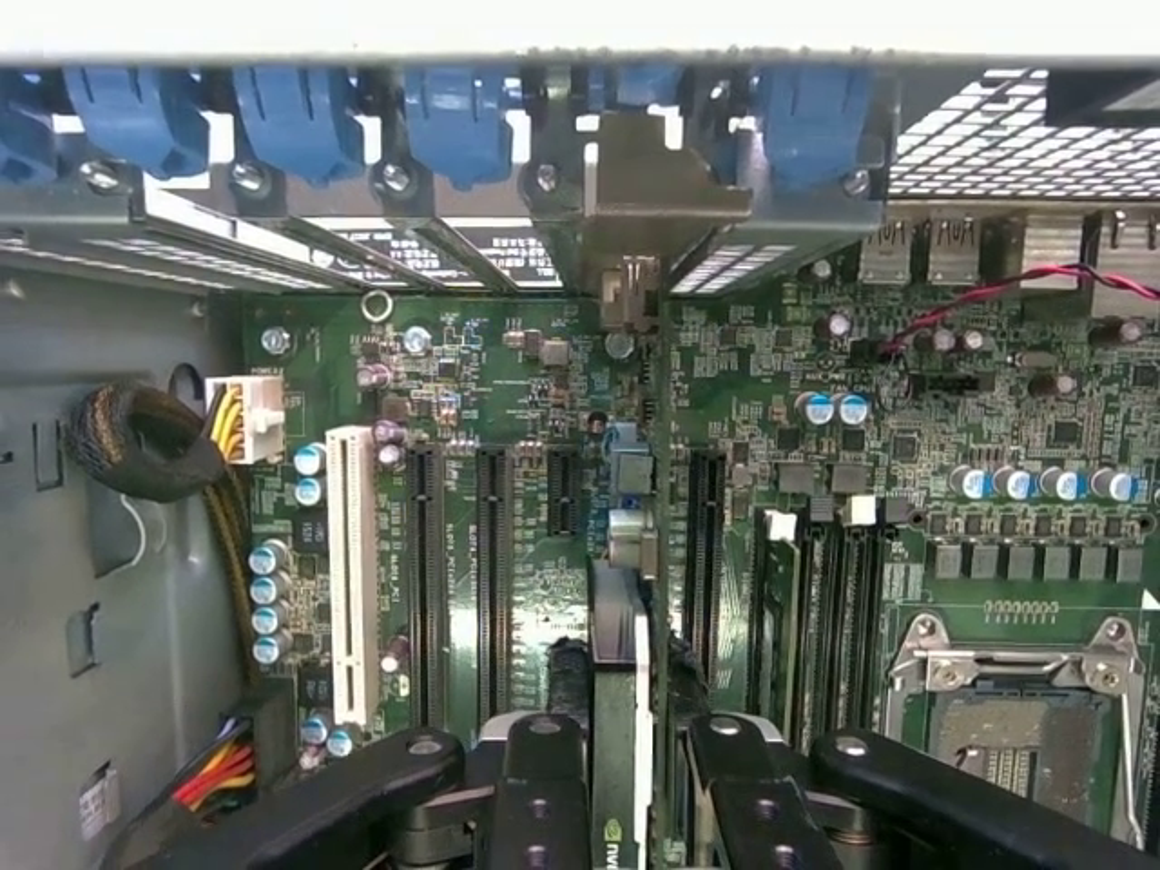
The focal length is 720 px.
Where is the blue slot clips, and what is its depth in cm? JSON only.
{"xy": [290, 118], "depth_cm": 8.2}
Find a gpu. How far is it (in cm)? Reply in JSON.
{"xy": [620, 725], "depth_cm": 13.7}
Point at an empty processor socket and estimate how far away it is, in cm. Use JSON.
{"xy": [1015, 707], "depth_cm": 21.2}
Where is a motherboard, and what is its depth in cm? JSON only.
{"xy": [542, 546], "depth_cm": 21.2}
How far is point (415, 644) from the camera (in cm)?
21.5
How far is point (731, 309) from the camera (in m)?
0.203
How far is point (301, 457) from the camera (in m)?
0.205
